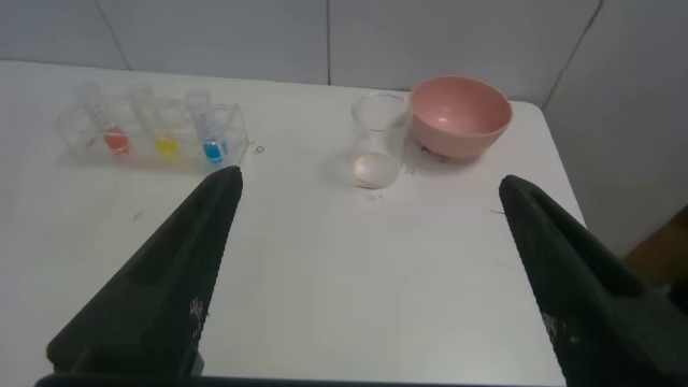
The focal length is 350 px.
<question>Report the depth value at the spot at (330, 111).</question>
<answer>approximately 23.7 inches</answer>
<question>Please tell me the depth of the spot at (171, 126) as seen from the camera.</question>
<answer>approximately 19.3 inches</answer>
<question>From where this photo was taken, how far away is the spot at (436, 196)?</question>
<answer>approximately 19.0 inches</answer>
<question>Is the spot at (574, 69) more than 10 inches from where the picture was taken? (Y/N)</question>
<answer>Y</answer>
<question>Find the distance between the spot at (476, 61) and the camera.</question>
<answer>approximately 23.1 inches</answer>
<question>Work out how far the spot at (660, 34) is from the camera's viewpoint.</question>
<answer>approximately 20.3 inches</answer>
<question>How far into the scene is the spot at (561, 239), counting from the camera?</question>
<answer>approximately 3.6 inches</answer>
